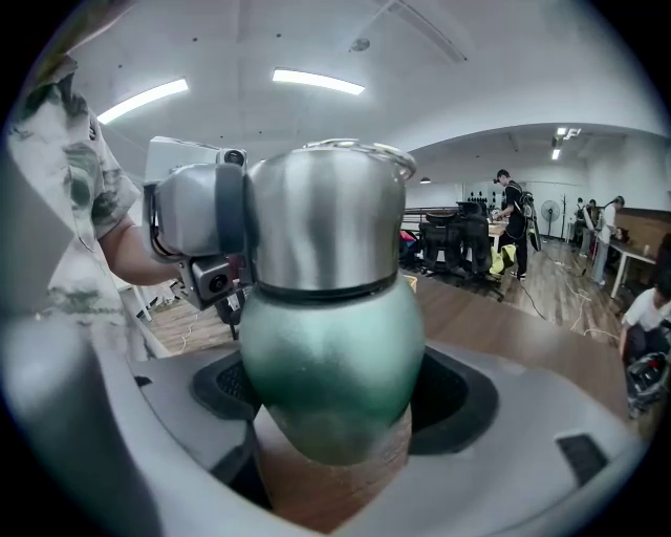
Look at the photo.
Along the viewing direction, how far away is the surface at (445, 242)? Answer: 1.64 meters
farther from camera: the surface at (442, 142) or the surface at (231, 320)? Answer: the surface at (442, 142)
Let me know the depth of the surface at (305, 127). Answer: 3.56 meters
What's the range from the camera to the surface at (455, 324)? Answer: 0.40 meters
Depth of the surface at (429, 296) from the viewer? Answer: 0.57 meters
